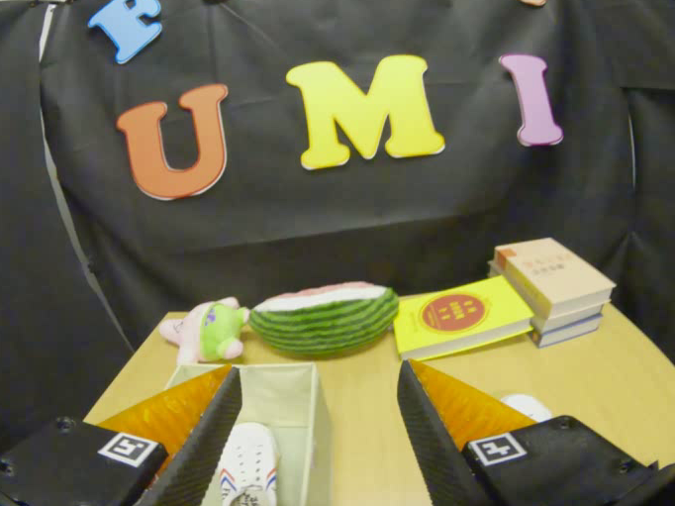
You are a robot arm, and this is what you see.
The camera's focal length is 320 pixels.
Prompt: After rotating the frame by 180°, which direction from the yellow book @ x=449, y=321, right or left, would you look to find the watermelon-striped plush toy?
Response: right

Prompt: Does the yellow book sit sideways between the watermelon-striped plush toy and the image's left edge?
Response: no

